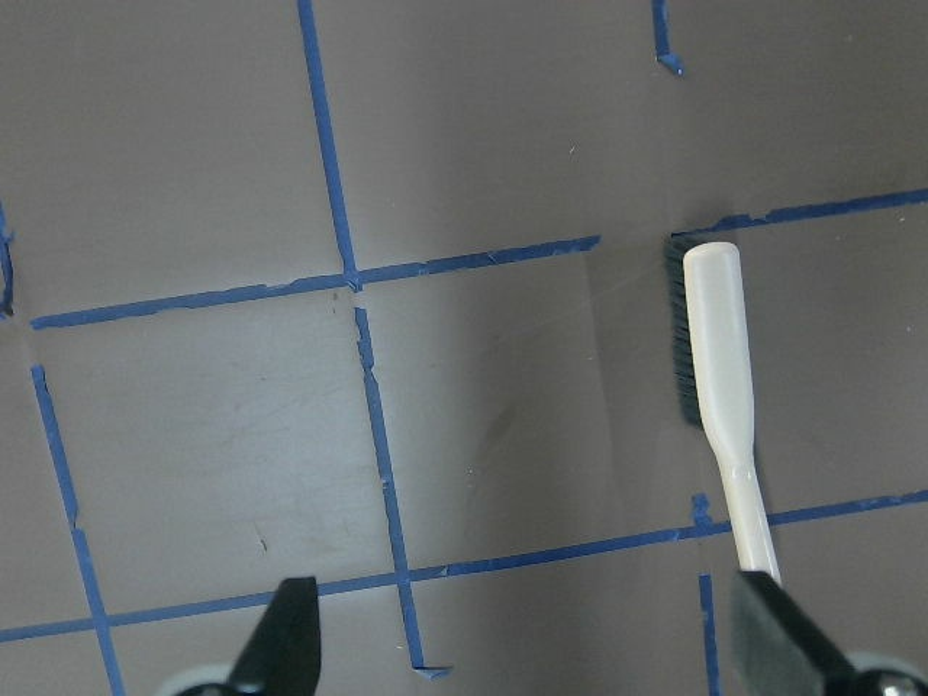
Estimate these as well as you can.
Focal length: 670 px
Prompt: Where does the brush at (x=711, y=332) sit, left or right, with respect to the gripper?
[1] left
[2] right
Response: [2]

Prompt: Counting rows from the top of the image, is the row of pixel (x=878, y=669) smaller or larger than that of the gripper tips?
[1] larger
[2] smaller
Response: [1]

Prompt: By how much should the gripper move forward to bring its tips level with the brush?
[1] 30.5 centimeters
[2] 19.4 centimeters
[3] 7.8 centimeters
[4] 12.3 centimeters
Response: [1]

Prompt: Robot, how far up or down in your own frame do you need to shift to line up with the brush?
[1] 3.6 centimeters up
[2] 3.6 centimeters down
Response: [1]

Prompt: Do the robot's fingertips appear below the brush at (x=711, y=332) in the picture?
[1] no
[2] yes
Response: [2]

